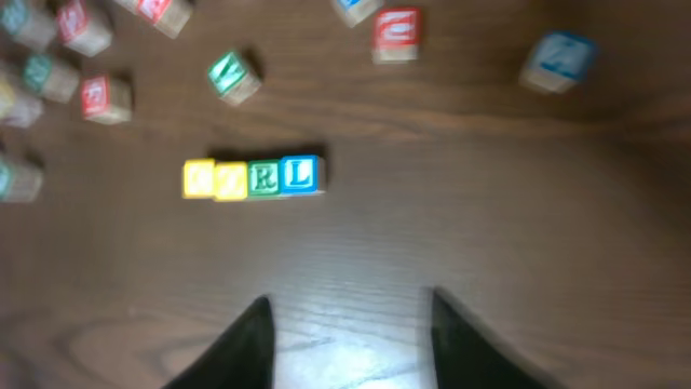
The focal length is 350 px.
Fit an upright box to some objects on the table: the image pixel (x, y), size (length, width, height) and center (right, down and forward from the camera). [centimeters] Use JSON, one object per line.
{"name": "blue letter block", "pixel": [560, 61], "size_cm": [3.8, 3.5, 3.1], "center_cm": [16.0, -9.9, 26.8]}
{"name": "blue letter block", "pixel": [300, 175], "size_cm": [3.4, 3.0, 3.1], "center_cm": [-3.3, -1.5, 30.2]}
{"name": "yellow letter block", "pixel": [199, 175], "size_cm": [4.5, 3.3, 3.0], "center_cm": [-13.3, -1.3, 32.1]}

